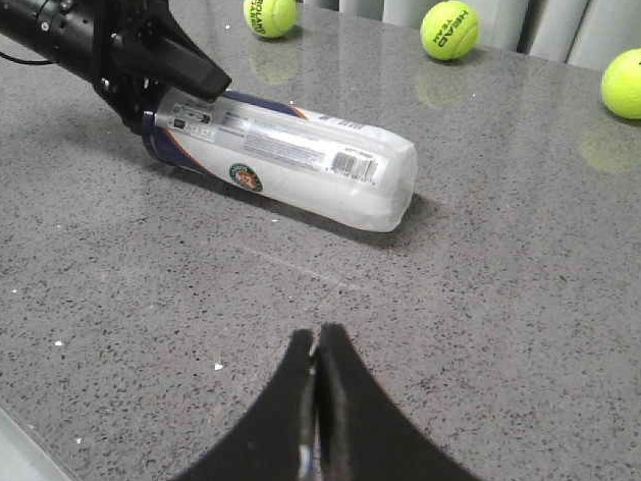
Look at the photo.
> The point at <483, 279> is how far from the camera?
Looks like 34.5 cm.
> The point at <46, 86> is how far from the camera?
Looks like 55.6 cm.
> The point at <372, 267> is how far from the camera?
Looks like 35.3 cm.
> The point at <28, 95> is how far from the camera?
Looks like 54.0 cm.
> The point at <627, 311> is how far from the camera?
Looks like 32.5 cm.
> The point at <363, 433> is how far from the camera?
Looks like 7.3 cm.
